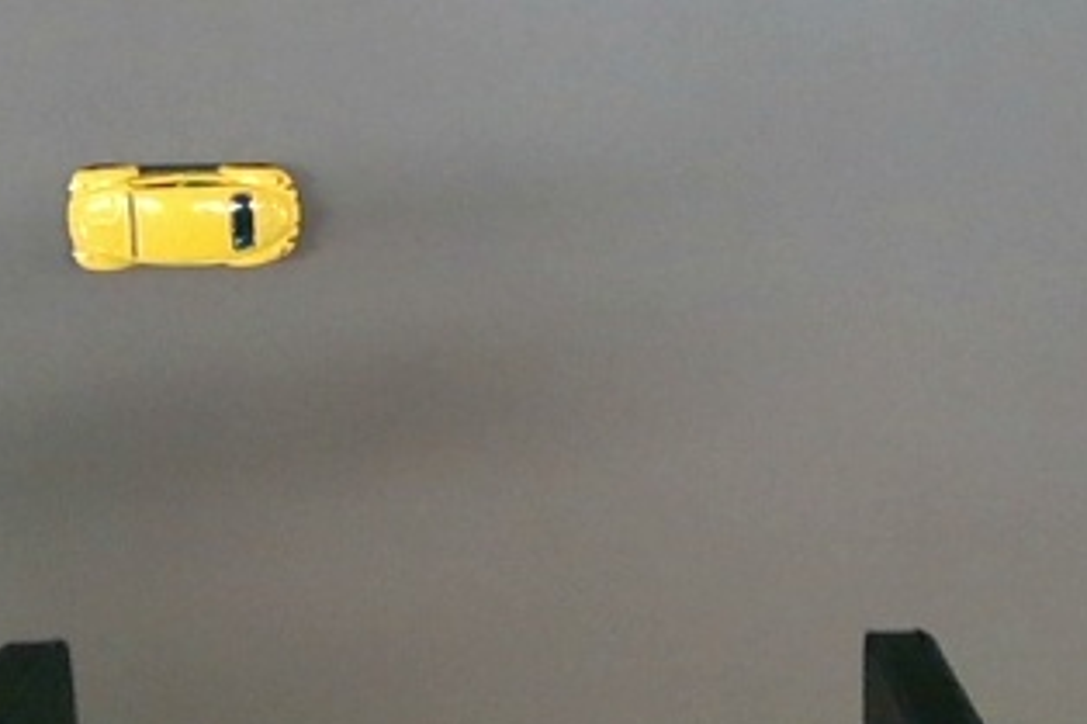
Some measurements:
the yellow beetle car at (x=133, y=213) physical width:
4.5 cm
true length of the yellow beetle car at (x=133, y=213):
10.1 cm
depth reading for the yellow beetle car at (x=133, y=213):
59.8 cm
